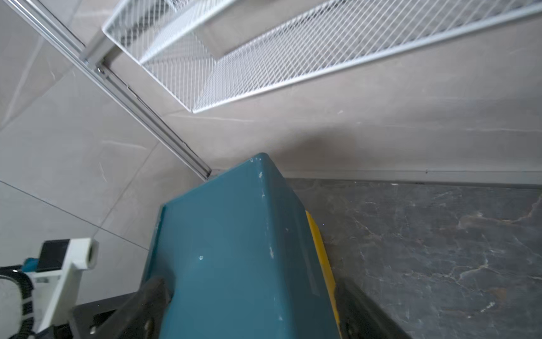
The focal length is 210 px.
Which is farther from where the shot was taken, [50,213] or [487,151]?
[50,213]

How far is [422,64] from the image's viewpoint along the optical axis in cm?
26.1

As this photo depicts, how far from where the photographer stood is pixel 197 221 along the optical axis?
9.79 inches

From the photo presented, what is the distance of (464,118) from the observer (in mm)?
301

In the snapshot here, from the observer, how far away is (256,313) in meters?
0.160

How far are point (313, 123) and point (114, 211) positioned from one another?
1.732ft

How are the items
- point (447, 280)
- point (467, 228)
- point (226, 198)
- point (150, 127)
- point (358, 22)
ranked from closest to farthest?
point (358, 22)
point (226, 198)
point (447, 280)
point (467, 228)
point (150, 127)

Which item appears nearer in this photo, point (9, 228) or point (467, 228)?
point (467, 228)

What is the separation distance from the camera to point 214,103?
0.261m

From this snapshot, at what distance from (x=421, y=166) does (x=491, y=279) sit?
0.556ft

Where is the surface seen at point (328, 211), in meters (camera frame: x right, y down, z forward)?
(0.111, 0.077, 0.430)

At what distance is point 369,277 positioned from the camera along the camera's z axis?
34.2 cm

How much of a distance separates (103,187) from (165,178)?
6.46 inches

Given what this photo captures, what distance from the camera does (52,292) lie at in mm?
198

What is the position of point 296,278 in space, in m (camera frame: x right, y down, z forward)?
(0.021, 0.088, 0.188)

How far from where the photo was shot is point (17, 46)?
0.374 metres

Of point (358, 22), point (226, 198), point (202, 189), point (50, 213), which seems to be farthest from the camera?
point (50, 213)

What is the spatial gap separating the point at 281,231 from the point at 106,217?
0.525 meters

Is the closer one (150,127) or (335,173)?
(335,173)

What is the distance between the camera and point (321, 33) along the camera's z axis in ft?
0.690

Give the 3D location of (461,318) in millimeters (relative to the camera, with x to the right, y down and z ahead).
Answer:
(228, 167, 281)

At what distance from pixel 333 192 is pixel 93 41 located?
0.551 m

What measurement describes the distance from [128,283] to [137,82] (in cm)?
49.1
